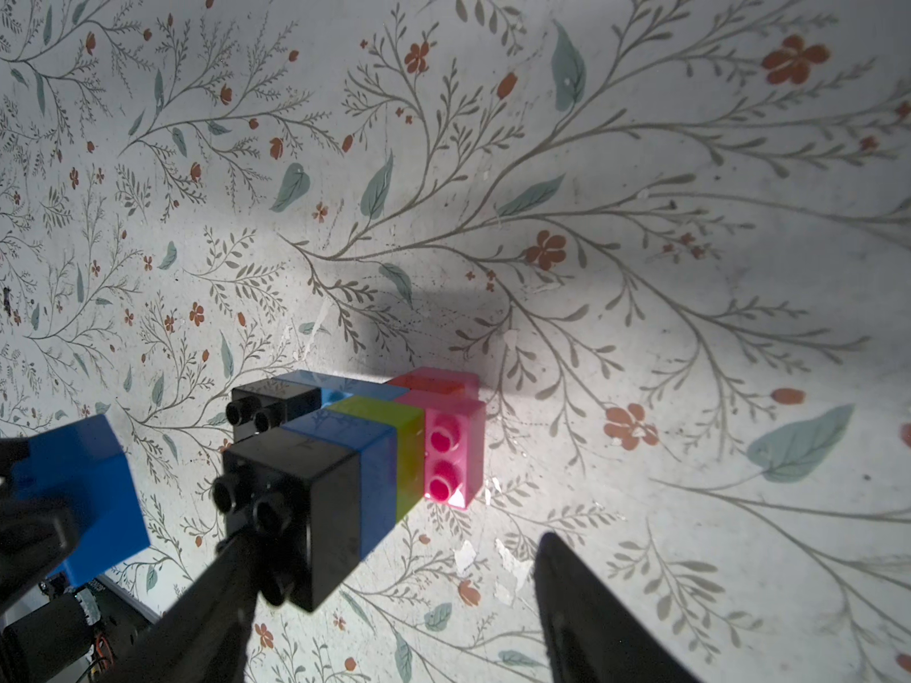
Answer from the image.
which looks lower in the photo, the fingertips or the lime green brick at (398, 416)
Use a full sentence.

In the photo, the fingertips appear lower than the lime green brick at (398, 416).

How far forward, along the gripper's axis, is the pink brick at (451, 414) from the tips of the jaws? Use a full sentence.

Looking down the gripper's axis, the fingertips are behind the pink brick at (451, 414) by 4 cm.

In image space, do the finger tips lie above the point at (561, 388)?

No.

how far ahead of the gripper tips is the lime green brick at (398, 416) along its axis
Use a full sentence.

Ignoring sideways offset, the lime green brick at (398, 416) is ahead of the fingertips along the tool axis by 4 cm.

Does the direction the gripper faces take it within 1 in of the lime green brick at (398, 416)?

yes

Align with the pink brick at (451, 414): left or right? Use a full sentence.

To line up with the pink brick at (451, 414), the gripper must shift right.

